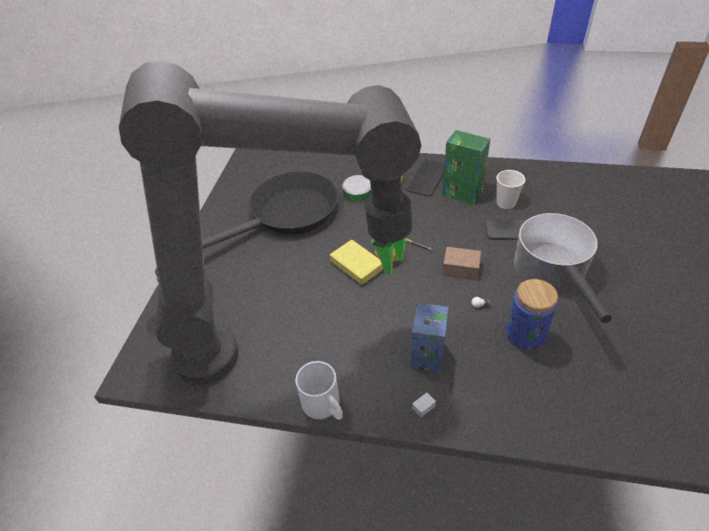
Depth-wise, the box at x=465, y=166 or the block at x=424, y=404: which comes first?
the block
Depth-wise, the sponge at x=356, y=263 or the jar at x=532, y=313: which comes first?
the jar
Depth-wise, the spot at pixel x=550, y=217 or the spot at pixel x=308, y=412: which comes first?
the spot at pixel x=308, y=412
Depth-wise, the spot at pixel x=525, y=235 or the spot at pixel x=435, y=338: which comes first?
the spot at pixel x=435, y=338
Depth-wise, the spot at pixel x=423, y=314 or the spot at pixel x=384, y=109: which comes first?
the spot at pixel x=384, y=109
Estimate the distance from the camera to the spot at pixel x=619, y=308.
approximately 47.1 in
